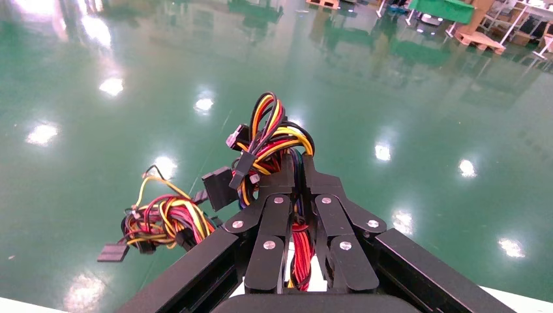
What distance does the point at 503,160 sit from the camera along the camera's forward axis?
243.0 centimetres

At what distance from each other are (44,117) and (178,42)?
1.549 metres

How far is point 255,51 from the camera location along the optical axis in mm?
3131

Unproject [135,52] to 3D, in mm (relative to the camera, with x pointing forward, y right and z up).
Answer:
(2595, -1312, 986)

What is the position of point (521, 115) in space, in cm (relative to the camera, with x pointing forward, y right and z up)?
(324.8, 279.9, 51.5)

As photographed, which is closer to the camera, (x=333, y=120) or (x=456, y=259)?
(x=456, y=259)

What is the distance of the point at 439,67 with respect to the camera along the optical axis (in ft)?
12.967

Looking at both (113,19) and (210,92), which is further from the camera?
(113,19)

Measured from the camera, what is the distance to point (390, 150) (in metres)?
2.237

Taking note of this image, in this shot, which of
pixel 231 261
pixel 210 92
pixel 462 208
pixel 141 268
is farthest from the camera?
pixel 210 92

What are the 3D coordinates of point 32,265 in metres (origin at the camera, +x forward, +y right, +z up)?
(1.163, -1.017, -0.435)

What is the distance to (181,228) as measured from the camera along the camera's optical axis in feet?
0.861

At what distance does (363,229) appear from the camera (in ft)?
0.323

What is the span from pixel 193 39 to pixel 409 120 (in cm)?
236.1

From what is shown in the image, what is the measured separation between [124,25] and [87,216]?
2.435 metres

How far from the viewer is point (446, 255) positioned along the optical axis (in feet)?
5.254

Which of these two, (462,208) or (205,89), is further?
(205,89)

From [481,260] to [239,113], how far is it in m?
1.843

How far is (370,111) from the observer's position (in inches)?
103.51

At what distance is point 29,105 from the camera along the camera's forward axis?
1843mm

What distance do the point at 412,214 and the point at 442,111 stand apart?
1.658m

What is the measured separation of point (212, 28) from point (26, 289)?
10.090 feet

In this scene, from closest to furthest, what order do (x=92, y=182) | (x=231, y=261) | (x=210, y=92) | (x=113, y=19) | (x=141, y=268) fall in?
(x=231, y=261) < (x=141, y=268) < (x=92, y=182) < (x=210, y=92) < (x=113, y=19)
